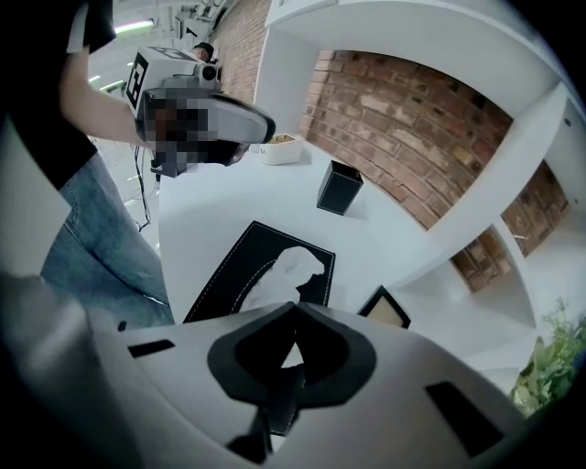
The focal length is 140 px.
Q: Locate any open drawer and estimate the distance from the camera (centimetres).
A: I can't find the open drawer in this picture.
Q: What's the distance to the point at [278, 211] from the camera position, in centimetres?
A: From the lens, the point at [278, 211] is about 35.8 centimeters away.
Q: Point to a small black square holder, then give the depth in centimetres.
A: [339, 189], 33.7 centimeters
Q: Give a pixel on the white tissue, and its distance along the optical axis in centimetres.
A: [292, 267], 14.4 centimeters
